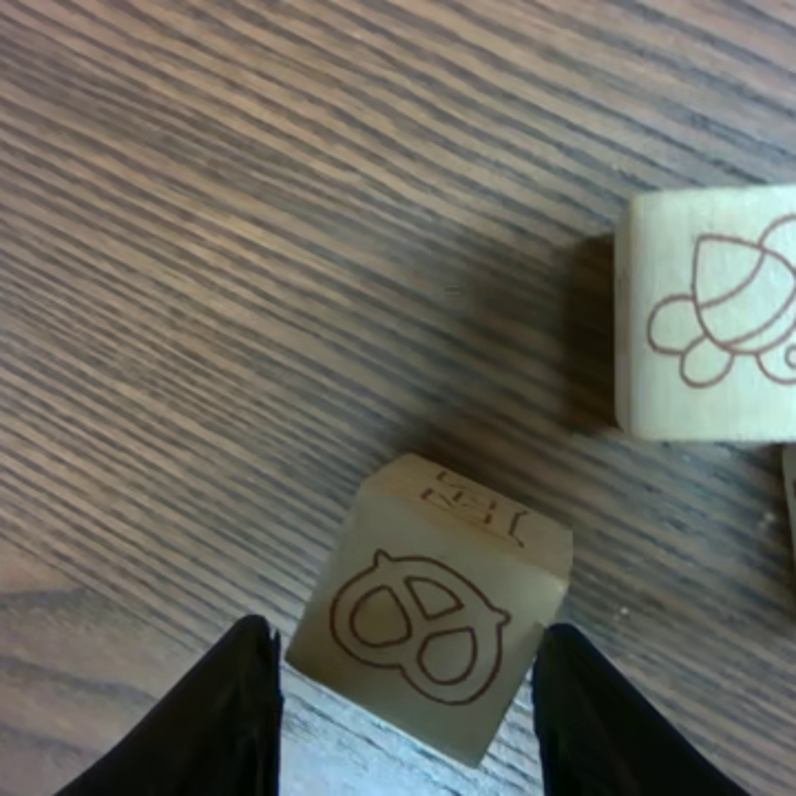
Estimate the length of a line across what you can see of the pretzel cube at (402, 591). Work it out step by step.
Physical span: about 2.8 cm
Endpoints: (329, 555), (536, 656)
Apparent span = sqrt((536 - 329)^2 + (656 - 555)^2) = 230 px
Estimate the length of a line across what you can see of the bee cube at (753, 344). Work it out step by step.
Physical span: about 3.0 cm
Endpoints: (753, 186), (753, 441)
Apparent span = 441 - 186 = 255 px
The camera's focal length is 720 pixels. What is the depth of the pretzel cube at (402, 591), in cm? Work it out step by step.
Depth = focal length * physical span / apparent span = 720 * 2.8 / 230 = 8.8 cm
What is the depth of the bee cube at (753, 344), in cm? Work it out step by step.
Depth = focal length * physical span / apparent span = 720 * 3.0 / 255 = 8.5 cm
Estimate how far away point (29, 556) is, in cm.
14.1
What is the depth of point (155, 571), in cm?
13.5
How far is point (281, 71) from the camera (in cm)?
12.5
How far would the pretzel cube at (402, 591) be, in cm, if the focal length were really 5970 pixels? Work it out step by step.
Depth = focal length * physical span / apparent span = 5970 * 2.8 / 230 = 72.7 cm
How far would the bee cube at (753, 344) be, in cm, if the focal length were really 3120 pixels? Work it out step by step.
Depth = focal length * physical span / apparent span = 3120 * 3.0 / 255 = 36.7 cm
